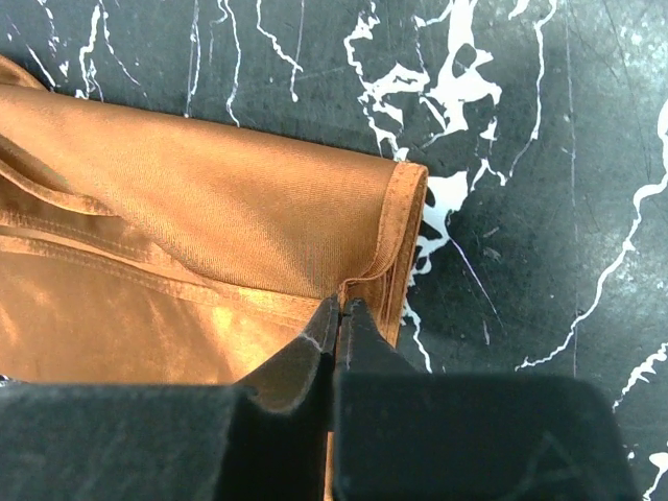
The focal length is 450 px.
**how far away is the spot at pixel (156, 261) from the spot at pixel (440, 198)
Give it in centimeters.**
12.4

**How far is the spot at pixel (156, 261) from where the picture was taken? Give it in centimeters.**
19.8

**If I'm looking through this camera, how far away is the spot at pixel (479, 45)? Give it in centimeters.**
13.0

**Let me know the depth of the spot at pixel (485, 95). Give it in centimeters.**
13.4

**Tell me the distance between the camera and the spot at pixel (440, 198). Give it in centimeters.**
15.0

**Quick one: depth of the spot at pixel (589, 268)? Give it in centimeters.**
13.9

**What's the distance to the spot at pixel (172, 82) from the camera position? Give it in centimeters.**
17.6

